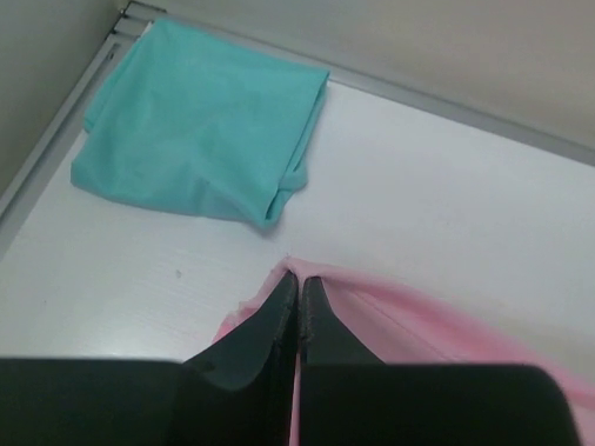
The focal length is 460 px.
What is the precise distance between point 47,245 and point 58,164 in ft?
0.32

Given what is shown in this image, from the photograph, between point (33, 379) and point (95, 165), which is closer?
point (33, 379)

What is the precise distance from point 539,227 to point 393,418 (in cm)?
54.1

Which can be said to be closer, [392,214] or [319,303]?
[319,303]

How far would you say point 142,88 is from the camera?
1.635 feet

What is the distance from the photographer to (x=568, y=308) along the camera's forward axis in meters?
0.47

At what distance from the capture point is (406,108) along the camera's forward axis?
55.4 cm

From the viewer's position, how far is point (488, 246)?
1.596 feet

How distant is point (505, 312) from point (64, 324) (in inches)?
16.41

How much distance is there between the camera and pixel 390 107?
0.55 m

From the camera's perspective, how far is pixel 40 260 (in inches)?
17.00

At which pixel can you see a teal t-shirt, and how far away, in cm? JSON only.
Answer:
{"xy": [202, 121], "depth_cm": 47.3}

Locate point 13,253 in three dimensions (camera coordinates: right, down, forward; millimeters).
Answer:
(-261, 28, 433)

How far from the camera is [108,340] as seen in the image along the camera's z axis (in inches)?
16.08

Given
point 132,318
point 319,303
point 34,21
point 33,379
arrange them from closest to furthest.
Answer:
point 33,379 → point 319,303 → point 132,318 → point 34,21

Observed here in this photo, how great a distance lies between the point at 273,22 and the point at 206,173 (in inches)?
9.08

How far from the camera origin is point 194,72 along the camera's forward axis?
0.51 metres

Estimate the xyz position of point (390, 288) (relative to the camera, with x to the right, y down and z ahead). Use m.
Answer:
(0.093, 0.065, 0.454)
